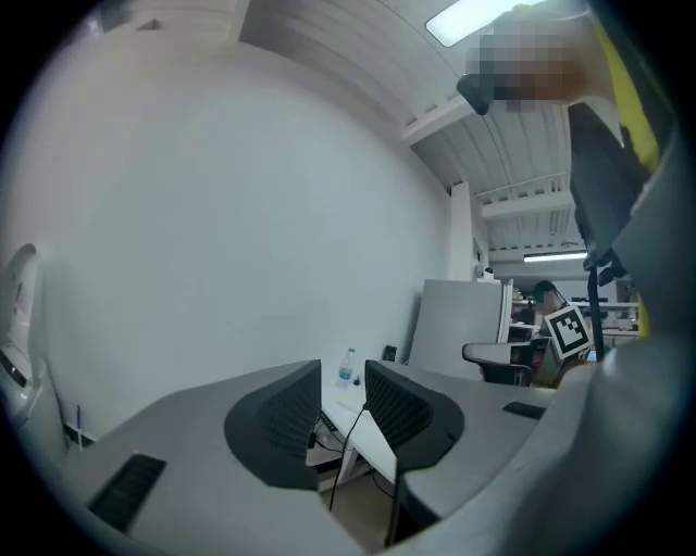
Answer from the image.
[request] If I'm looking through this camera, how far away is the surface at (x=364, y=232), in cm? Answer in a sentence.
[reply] Looking through the camera, the surface at (x=364, y=232) is about 92.4 centimeters away.
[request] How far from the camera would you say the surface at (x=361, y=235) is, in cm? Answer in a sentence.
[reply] The distance between the lens and the surface at (x=361, y=235) is 90.9 centimeters.
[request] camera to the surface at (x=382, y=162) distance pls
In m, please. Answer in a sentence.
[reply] From the viewpoint of this photo, the surface at (x=382, y=162) is 1.040 meters away.
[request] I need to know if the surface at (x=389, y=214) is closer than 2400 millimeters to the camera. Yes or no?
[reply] Yes
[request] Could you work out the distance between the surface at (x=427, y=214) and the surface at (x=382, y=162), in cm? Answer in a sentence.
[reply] Going straight from the surface at (x=427, y=214) to the surface at (x=382, y=162) covers 62.4 centimeters.
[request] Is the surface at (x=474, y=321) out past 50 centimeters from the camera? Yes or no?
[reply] Yes
